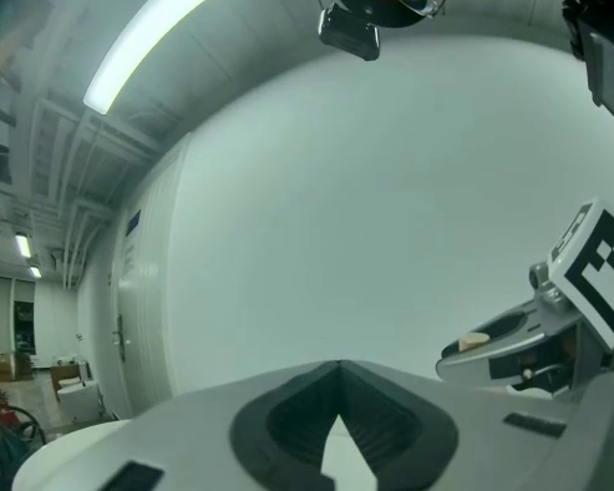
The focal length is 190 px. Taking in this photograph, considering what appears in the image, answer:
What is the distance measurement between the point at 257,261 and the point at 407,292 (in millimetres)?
299

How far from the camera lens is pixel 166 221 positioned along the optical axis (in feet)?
1.816

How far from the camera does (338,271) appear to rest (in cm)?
32.7

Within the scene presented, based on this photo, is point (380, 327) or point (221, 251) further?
point (221, 251)

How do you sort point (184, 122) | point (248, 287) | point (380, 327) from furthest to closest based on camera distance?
point (184, 122), point (248, 287), point (380, 327)

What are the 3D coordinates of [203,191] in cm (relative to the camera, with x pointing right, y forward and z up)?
(-29.1, 50.8, 15.6)

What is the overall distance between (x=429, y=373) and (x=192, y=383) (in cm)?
58.2

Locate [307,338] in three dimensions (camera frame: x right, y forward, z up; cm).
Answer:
(-0.3, 32.3, -17.1)

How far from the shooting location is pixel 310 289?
33.8 cm

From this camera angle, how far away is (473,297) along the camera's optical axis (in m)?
0.236

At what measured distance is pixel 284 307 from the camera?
350mm

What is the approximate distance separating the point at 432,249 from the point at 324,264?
19.4 cm

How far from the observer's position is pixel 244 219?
1.403ft

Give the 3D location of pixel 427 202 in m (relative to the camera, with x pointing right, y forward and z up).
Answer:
(0.211, 0.292, 0.083)

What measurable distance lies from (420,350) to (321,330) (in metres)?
0.178

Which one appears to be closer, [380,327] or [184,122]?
[380,327]

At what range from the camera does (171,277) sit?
1.621ft

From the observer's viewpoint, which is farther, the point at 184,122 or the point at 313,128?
the point at 184,122

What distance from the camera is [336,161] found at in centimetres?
36.2

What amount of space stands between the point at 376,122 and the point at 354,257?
289 mm

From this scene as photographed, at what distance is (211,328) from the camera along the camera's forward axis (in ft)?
1.340

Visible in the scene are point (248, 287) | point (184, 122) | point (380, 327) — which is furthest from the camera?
point (184, 122)

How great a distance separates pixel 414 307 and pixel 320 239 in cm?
20.5
